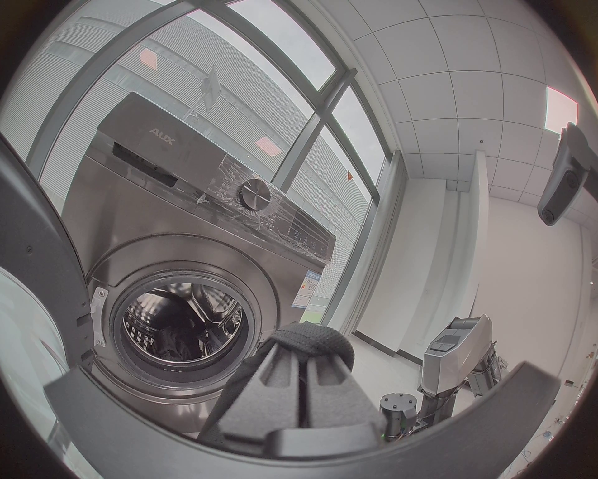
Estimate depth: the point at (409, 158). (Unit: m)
The point at (409, 158) is at a depth of 2.15 m.

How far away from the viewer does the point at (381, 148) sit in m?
The point at (381, 148) appears at a camera distance of 2.14 m.

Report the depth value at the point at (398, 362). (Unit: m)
In camera coordinates, the point at (398, 362) has a depth of 1.57 m.

